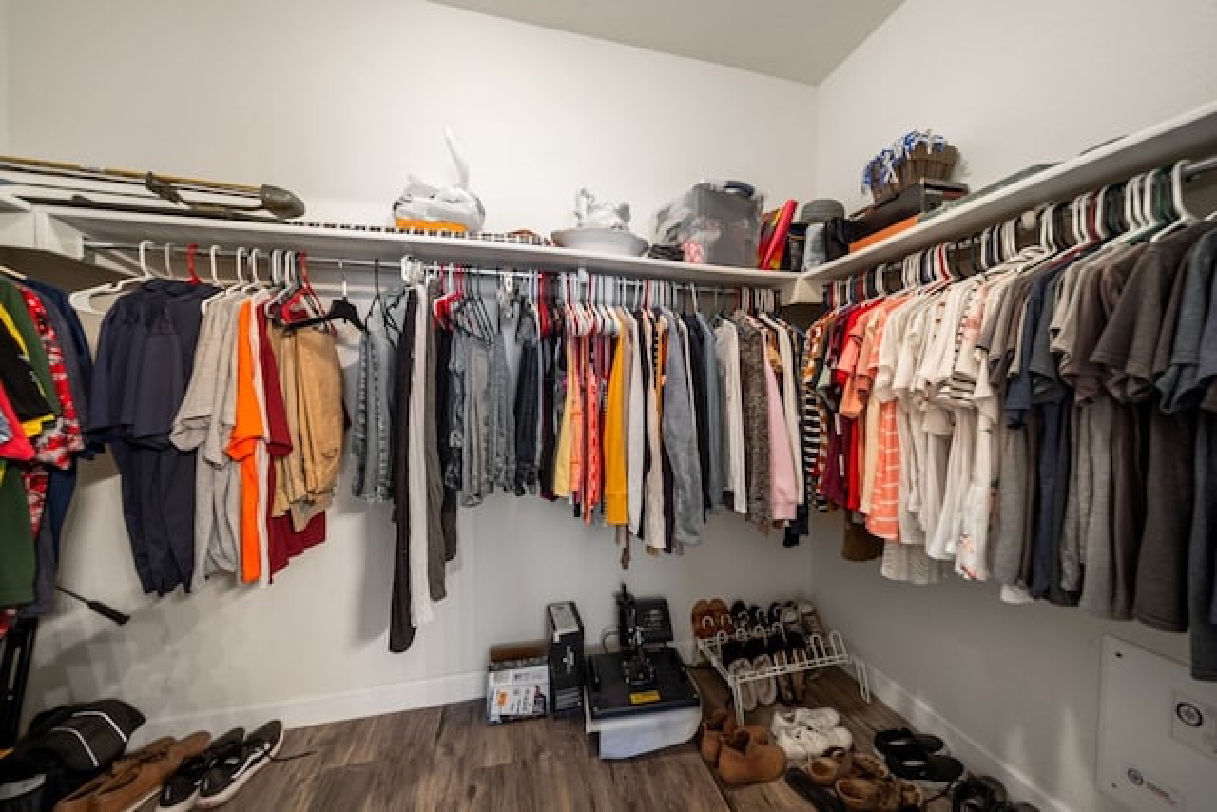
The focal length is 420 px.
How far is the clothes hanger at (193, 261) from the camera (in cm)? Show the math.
Endpoints: (191, 244), (195, 283)
True size ~ 12.0 cm
Size in the image = sqrt((195 - 191)**2 + (283 - 244)**2) = 39 px
Depth = focal length * true size / size in the image = 420 * 12.0 / 39 = 129.2 cm
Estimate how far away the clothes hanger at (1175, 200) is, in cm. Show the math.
Endpoints: (1182, 161), (1158, 240)
True size ~ 15.6 cm
Size in the image = sqrt((1182 - 1158)**2 + (240 - 161)**2) = 83 px
Depth = focal length * true size / size in the image = 420 * 15.6 / 83 = 78.9 cm
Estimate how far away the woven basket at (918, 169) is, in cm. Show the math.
Endpoints: (868, 184), (959, 157)
True size ~ 31.3 cm
Size in the image = sqrt((959 - 868)**2 + (184 - 157)**2) = 95 px
Depth = focal length * true size / size in the image = 420 * 31.3 / 95 = 138.4 cm
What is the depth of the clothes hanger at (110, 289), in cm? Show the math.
Endpoints: (70, 302), (153, 242)
True size ~ 29.6 cm
Size in the image = sqrt((153 - 70)**2 + (302 - 242)**2) = 102 px
Depth = focal length * true size / size in the image = 420 * 29.6 / 102 = 121.9 cm
